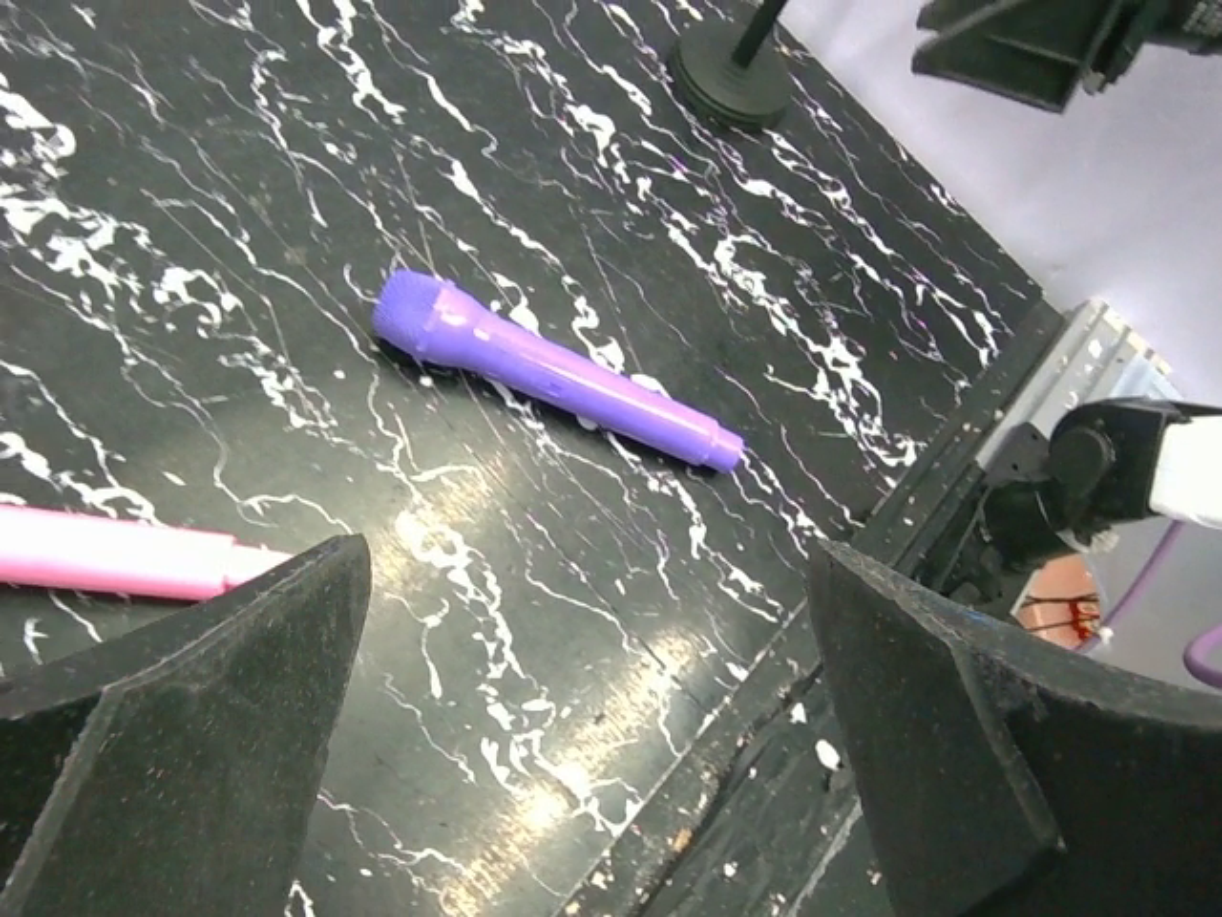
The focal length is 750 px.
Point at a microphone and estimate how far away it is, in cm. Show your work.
Pixel: (426, 316)
Edges: (383, 294), (723, 471)
Size in the image = sqrt((723 - 383)**2 + (471 - 294)**2) = 383 px
Real size ~ 22.9 cm
Depth = focal length * real size / size in the image = 750 * 22.9 / 383 = 44.8 cm
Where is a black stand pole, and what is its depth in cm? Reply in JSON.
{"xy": [732, 81], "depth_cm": 60.9}
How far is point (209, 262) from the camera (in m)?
0.426
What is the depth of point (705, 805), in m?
0.413
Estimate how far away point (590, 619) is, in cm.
42.5
